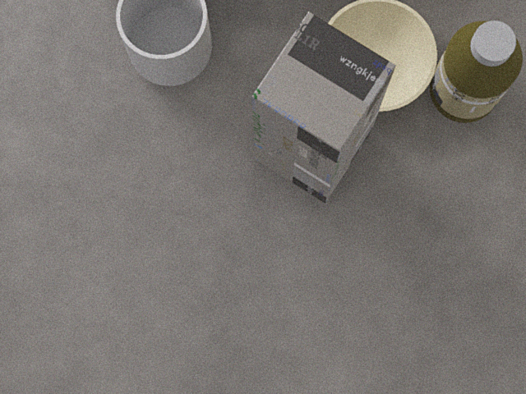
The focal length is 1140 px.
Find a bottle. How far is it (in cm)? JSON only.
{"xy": [476, 71], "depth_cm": 83.0}
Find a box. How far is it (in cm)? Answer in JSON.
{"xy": [318, 106], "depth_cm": 73.3}
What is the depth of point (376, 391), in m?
0.896
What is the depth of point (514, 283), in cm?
91.0
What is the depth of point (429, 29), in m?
0.916
